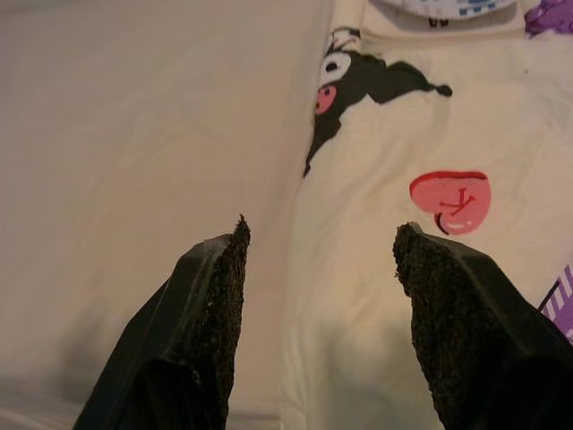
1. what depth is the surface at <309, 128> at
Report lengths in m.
About 0.486 m from the camera.
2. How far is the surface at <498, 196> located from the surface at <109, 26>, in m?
0.887 m
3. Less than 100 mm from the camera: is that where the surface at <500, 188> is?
nope
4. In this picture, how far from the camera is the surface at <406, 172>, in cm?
Looks like 36.6 cm.
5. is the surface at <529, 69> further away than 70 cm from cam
nope
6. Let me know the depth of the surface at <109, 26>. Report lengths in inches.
Somewhere near 32.9 in.
